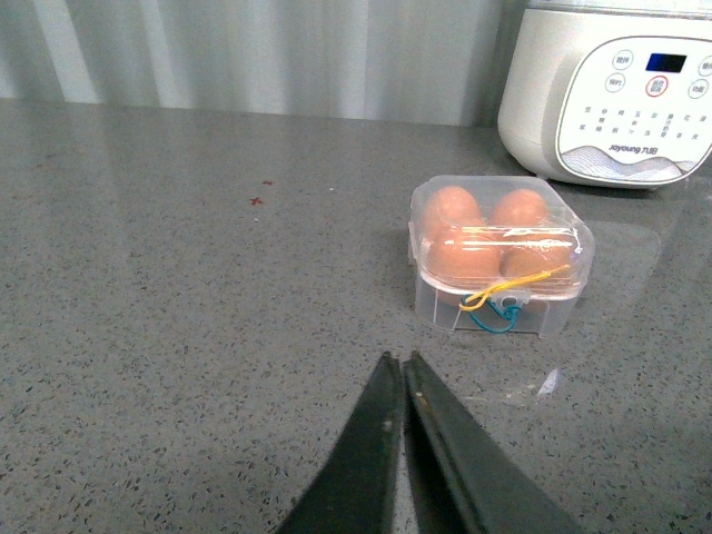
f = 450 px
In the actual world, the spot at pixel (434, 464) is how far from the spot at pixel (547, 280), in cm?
19.7
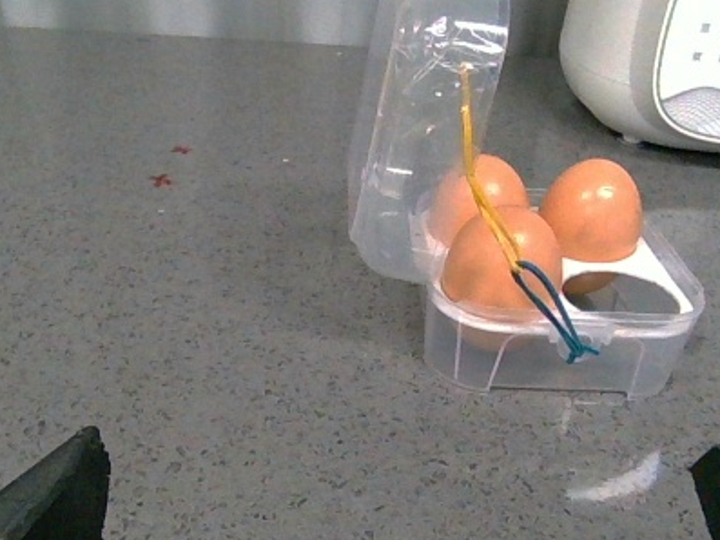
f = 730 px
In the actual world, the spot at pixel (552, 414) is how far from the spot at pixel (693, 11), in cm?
28.6
